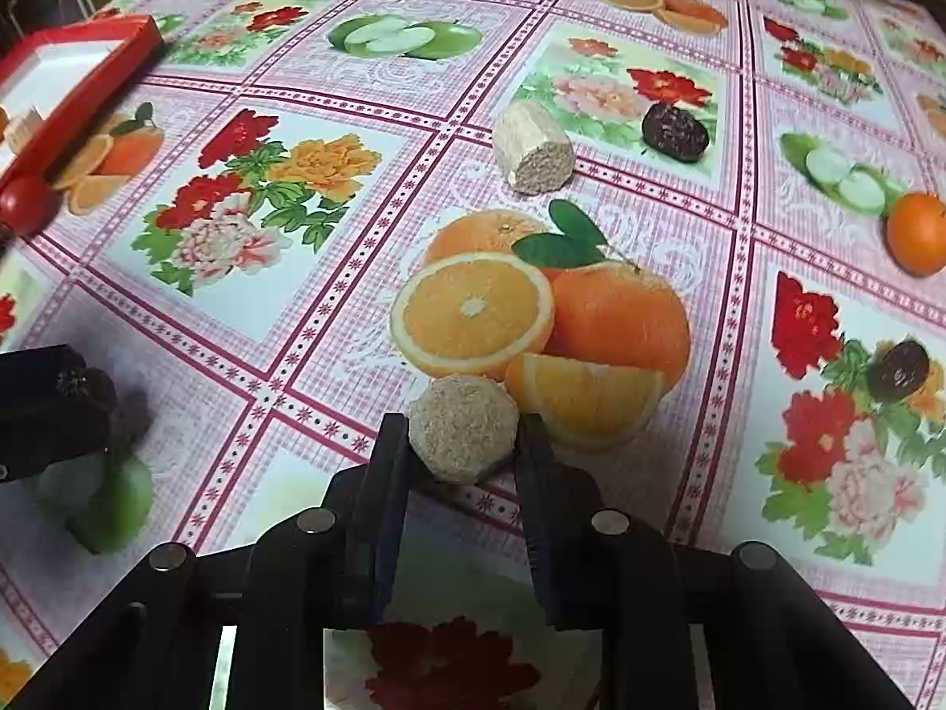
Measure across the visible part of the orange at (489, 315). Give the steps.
Physical size ~ 4.9 cm
Endpoints: (392, 309), (553, 319)
Size in the image = sqrt((553 - 392)**2 + (319 - 309)**2) = 161 px
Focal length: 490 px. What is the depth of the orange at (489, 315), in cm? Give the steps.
Distance from the camera = focal length * physical size / size in the image = 490 * 4.9 / 161 = 14.9 cm
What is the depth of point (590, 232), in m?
0.162
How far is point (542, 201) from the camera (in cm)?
16.9
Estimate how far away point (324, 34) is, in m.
0.245
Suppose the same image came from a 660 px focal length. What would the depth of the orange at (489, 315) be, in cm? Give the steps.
Distance from the camera = focal length * physical size / size in the image = 660 * 4.9 / 161 = 20.1 cm
